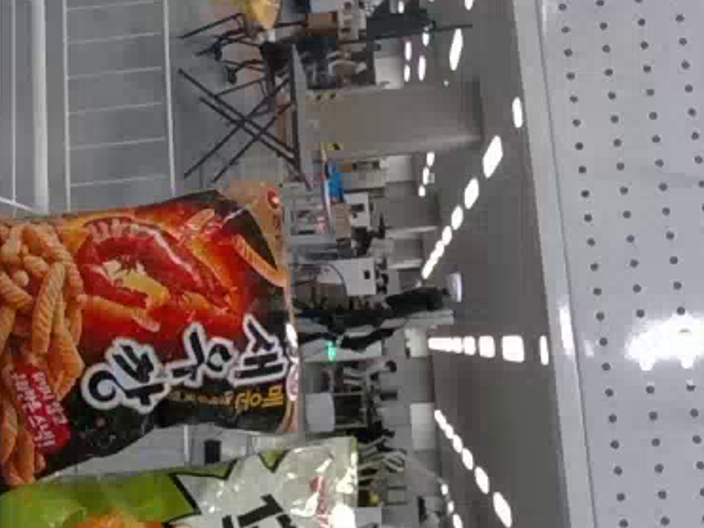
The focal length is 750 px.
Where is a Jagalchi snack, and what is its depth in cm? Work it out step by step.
Location: (126, 323)
Opposite edges: (114, 210), (138, 438)
Span in the image = sqrt((138 - 114)**2 + (438 - 210)**2) = 229 px
True span ~ 13.4 cm
Depth = focal length * true span / span in the image = 750 * 13.4 / 229 = 43.9 cm
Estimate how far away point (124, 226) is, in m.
0.438
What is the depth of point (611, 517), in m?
0.465
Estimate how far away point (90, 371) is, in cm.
42.6
